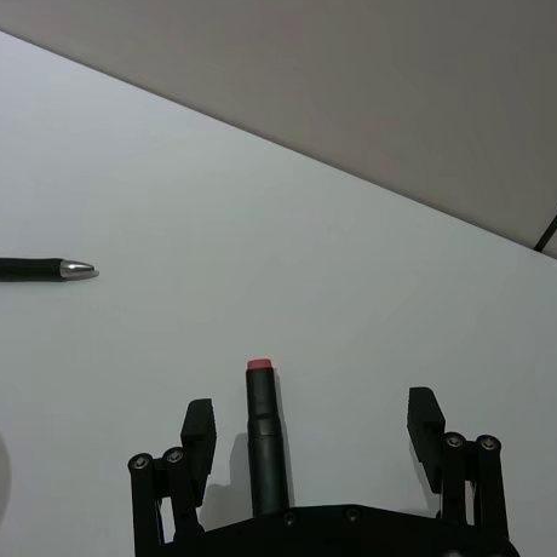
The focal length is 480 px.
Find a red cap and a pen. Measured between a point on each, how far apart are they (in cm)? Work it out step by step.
Red cap: at (258, 363), depth ~ 23.4 cm
Pen: at (266, 438), depth ~ 21.4 cm
Offset across the image ~ 3.0 cm
Depth offset = 23.4 - 21.4 = 2.0 cm
Total distance = sqrt(offset across the image**2 + depth offset**2) = sqrt(3.0**2 + 2.0**2) = 3.6 cm
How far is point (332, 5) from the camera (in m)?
0.241
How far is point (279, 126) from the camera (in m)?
0.329
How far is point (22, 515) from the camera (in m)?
0.210
